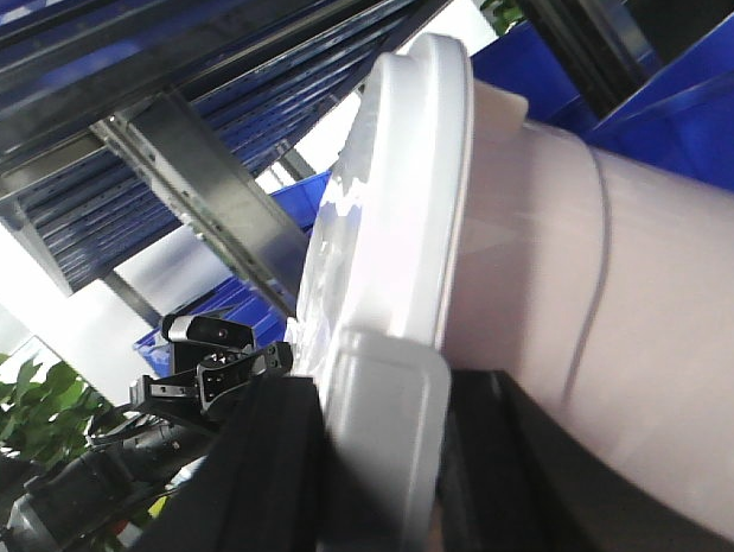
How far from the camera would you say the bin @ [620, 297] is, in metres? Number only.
0.121

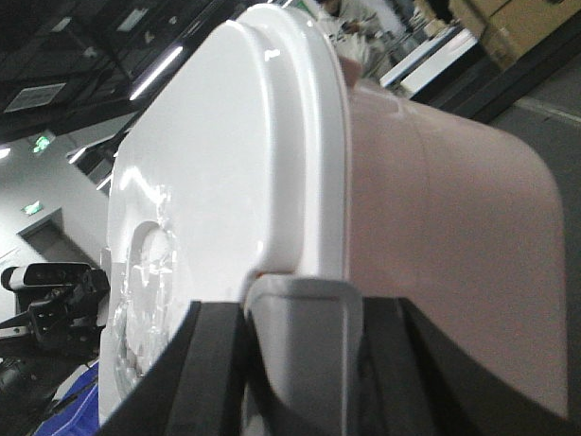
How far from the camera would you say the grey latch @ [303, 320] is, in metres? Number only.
0.098

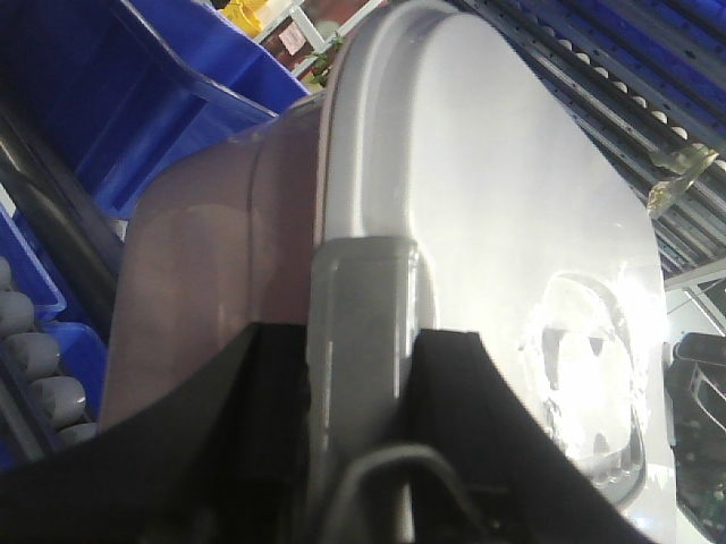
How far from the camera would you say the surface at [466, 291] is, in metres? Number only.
0.141

